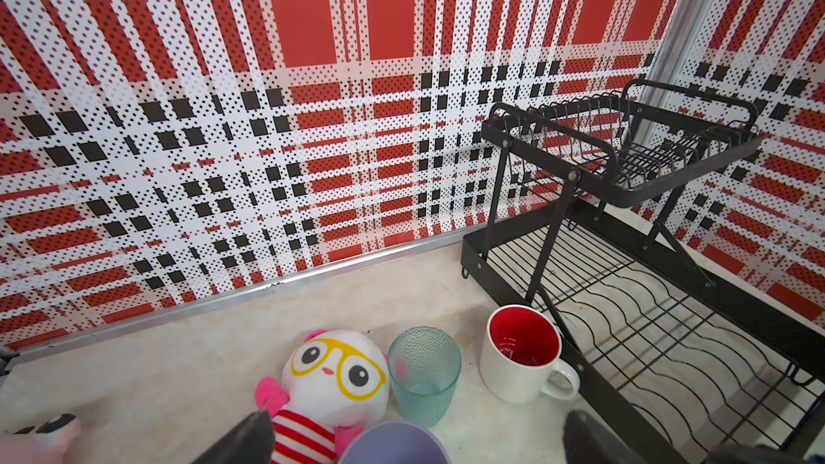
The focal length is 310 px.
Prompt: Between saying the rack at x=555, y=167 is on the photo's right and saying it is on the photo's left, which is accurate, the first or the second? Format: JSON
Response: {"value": "the first"}

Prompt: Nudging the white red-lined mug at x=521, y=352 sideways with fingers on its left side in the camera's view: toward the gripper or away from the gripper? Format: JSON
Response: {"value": "away from the gripper"}

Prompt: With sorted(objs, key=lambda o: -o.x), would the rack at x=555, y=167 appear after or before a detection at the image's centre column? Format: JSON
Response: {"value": "before"}

